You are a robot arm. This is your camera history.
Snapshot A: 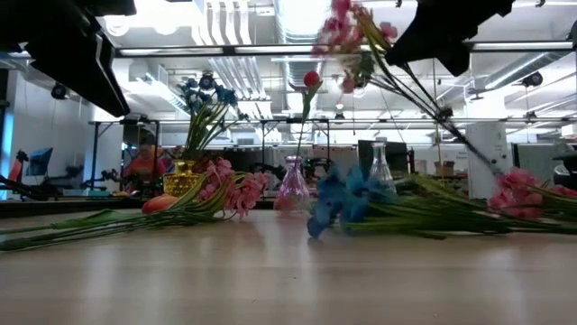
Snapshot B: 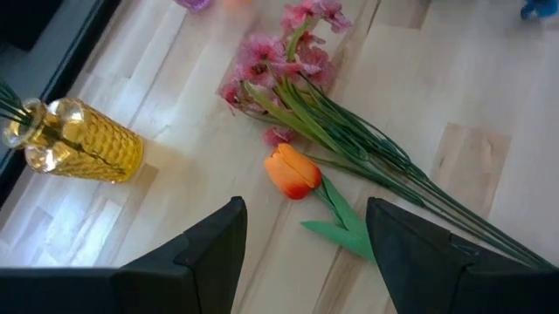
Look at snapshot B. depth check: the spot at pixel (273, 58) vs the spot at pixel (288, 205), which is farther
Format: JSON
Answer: {"estimate": "spot at pixel (288, 205)"}
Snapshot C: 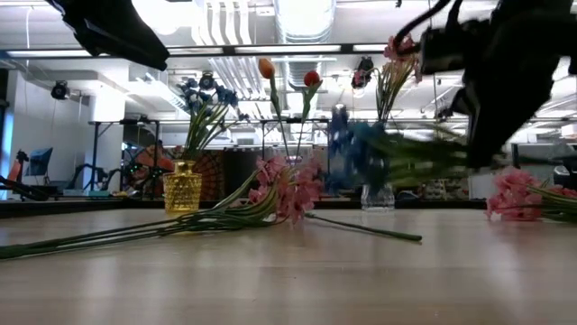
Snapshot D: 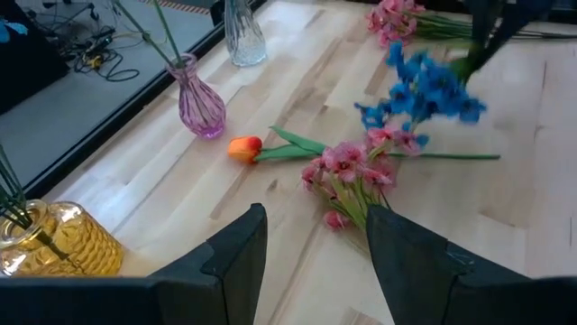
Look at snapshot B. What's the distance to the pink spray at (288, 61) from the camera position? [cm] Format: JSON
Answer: {"estimate_cm": 20.6}
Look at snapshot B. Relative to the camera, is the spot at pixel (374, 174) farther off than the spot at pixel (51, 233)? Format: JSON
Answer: {"estimate": false}
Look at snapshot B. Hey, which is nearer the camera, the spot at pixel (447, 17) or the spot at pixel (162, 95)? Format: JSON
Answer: {"estimate": "spot at pixel (447, 17)"}
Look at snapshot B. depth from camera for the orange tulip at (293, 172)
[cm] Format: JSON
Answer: {"estimate_cm": 21.8}
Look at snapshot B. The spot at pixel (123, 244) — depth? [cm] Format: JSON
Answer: {"estimate_cm": 28.4}
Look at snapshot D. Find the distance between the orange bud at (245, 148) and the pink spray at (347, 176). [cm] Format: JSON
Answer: {"estimate_cm": 14.2}
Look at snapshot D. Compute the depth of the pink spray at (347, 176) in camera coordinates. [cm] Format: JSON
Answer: {"estimate_cm": 28.1}
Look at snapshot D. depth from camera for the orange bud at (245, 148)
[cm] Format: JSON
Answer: {"estimate_cm": 36.4}
